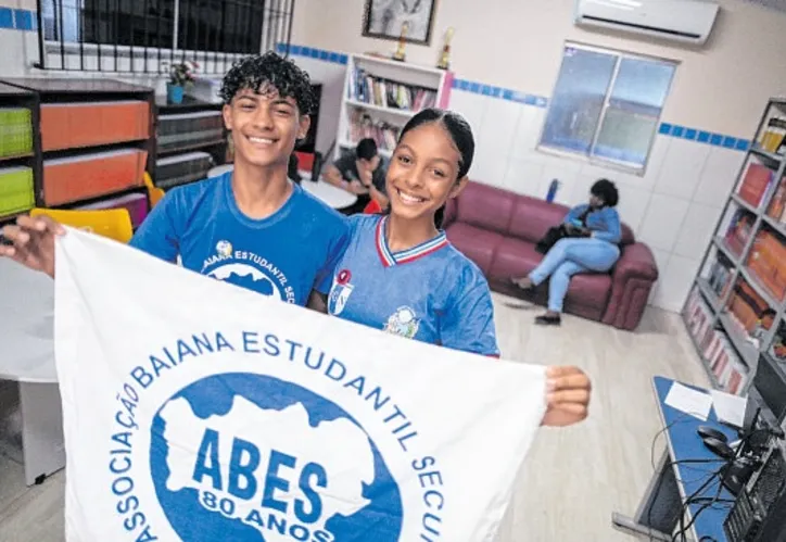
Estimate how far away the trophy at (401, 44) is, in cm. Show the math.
Edges: (406, 21), (397, 60)
Real size ≈ 38.9 cm
Apparent size = sqrt((406 - 397)^2 + (60 - 21)^2) = 40 px
Focal length ≈ 540 px
Distance = focal length * real size / apparent size = 540 * 38.9 / 40 = 525.1 cm
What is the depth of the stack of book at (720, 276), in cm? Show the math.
Edges: (727, 260), (712, 291)
Real size ≈ 30.0 cm
Apparent size = sqrt((727 - 712)^2 + (291 - 260)^2) = 34 px
Distance = focal length * real size / apparent size = 540 * 30.0 / 34 = 476.5 cm
